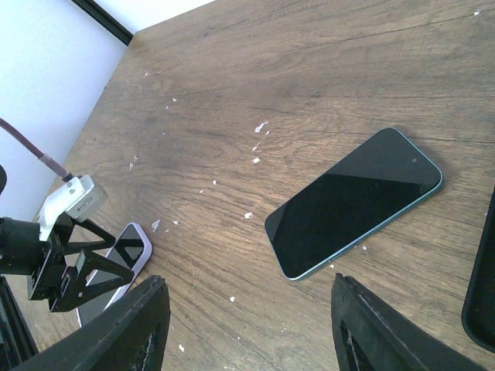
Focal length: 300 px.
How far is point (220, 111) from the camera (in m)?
0.433
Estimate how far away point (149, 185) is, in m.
0.470
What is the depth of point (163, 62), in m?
0.635
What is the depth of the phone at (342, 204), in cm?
24.7
